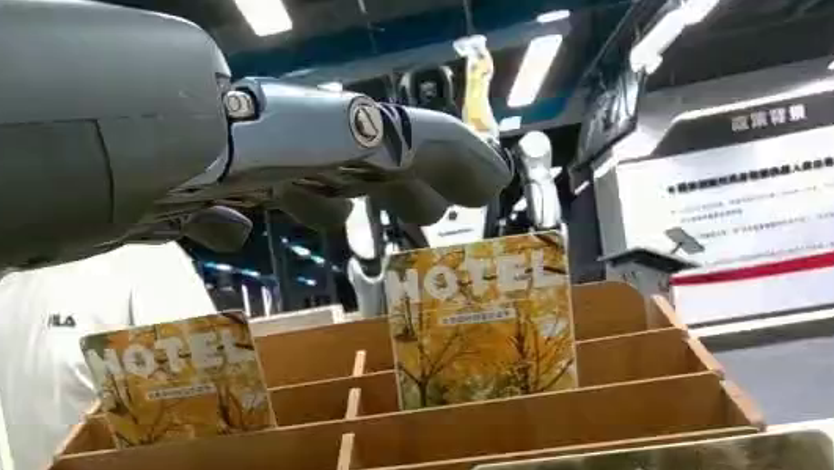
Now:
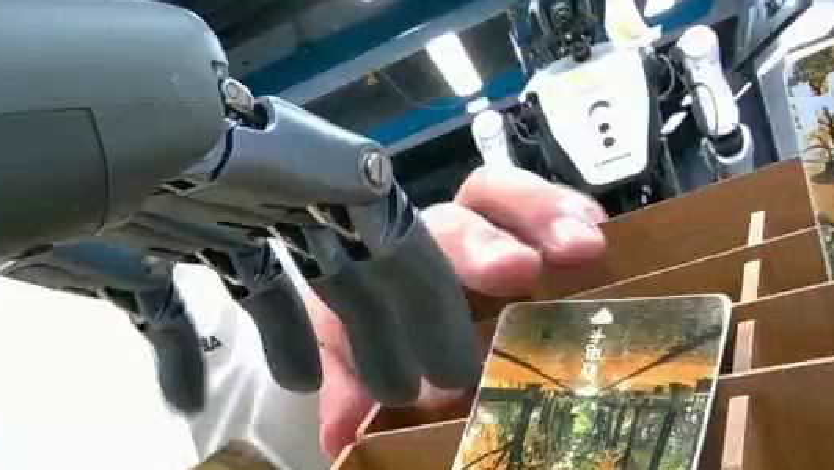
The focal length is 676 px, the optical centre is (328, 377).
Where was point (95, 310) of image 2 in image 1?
out of view
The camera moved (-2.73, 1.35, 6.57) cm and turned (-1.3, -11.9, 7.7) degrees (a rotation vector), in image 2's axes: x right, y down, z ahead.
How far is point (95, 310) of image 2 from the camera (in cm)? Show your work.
Same point in image 1: out of view, so can't triangulate
Depth by eye ~ 58.5 cm
